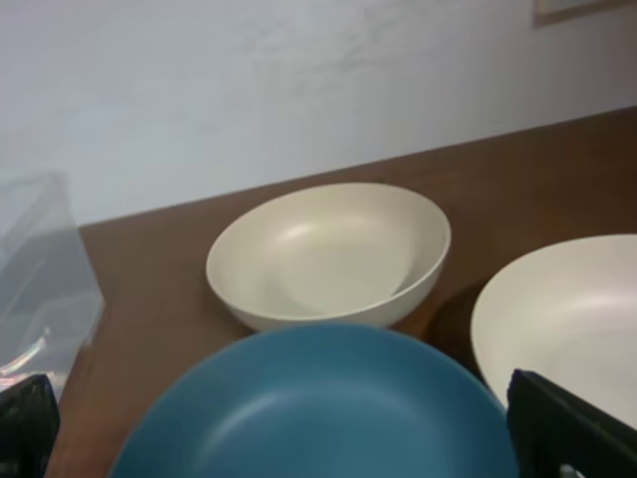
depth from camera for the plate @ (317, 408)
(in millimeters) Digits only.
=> 282
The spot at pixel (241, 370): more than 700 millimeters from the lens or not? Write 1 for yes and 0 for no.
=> 0
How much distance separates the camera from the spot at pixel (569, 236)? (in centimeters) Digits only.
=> 41
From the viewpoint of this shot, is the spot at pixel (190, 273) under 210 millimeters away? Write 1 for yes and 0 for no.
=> 0
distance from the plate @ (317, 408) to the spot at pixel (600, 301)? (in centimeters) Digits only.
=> 21
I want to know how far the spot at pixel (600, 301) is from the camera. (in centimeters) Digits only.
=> 33
